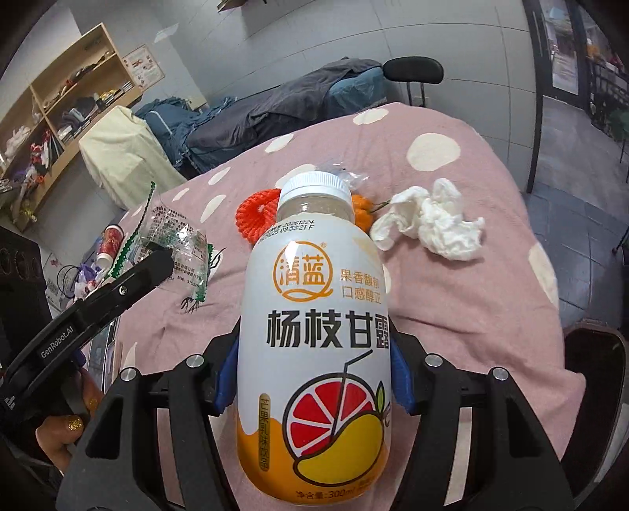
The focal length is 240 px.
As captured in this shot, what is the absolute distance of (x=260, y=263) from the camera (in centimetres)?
8.9

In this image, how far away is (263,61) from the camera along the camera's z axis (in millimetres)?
1345

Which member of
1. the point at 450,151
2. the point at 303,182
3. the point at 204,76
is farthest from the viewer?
the point at 204,76

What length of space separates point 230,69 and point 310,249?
2.367 m

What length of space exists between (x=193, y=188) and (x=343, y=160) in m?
0.483

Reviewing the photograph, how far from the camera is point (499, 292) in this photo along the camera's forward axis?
0.426 ft

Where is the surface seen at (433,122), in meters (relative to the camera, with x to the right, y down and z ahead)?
(0.169, -0.190, 0.279)

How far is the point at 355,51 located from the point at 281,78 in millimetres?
686

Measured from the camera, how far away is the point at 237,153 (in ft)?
3.753

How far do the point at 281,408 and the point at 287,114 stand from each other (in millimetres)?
889

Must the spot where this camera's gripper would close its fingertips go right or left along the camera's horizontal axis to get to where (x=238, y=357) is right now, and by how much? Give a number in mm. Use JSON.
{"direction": "left", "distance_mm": 29}

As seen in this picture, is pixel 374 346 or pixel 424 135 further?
pixel 424 135

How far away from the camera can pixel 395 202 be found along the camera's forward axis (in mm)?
206

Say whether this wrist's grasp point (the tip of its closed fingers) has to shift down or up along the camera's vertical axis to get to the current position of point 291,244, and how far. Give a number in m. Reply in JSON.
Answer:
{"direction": "up", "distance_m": 0.040}

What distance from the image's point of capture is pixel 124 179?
42.61 inches

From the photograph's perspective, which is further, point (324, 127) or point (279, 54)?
point (279, 54)

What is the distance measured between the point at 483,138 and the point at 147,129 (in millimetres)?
1973

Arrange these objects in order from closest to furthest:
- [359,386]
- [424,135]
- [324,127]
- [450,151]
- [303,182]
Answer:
[359,386]
[303,182]
[450,151]
[424,135]
[324,127]

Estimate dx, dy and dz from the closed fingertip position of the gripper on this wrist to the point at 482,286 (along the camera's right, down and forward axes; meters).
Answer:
(0.116, -0.015, 0.010)

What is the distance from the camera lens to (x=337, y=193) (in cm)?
11.1

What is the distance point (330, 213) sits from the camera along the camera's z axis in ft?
0.352

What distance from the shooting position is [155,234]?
0.448ft

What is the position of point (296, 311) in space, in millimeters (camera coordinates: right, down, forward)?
(-6, 18, 73)

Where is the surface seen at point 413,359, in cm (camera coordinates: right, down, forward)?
(3.5, 3.7, 7.6)

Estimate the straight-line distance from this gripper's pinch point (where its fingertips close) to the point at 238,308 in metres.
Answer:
0.128

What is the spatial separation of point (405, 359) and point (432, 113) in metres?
0.381

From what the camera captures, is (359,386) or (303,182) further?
(303,182)
